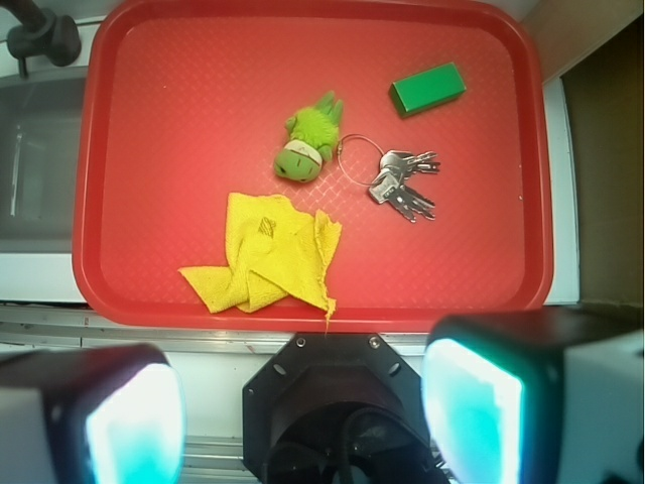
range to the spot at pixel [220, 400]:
28.2 cm
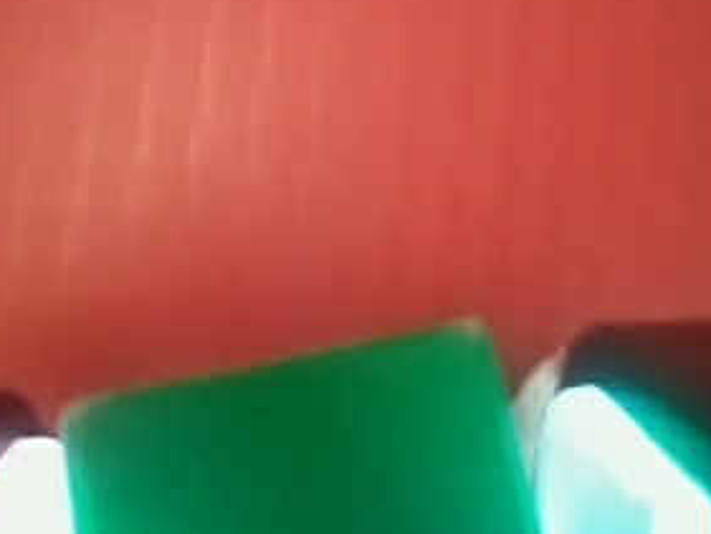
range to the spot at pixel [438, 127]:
13.9 cm
